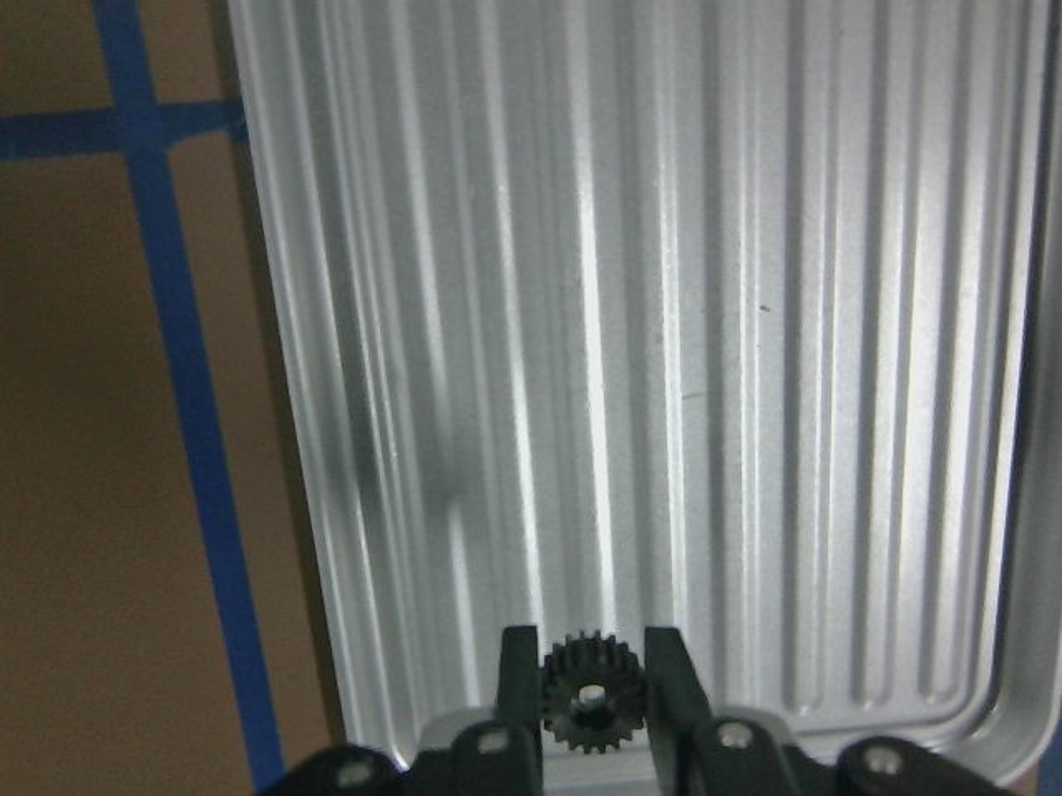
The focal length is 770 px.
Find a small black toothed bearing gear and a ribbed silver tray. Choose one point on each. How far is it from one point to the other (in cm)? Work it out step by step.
Small black toothed bearing gear: pixel (591, 672), depth ≈ 16.1 cm
Ribbed silver tray: pixel (669, 299), depth ≈ 19.5 cm
Gap in the image plane ≈ 8.5 cm
Depth gap = 19.5 − 16.1 = 3.4 cm
Straight-line distance = √(gap in the image plane² + depth gap²) = √(8.5² + 3.4²) = 9.2 cm
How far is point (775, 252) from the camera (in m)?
0.19
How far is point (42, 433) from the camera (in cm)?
19.8
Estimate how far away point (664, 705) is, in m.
0.13
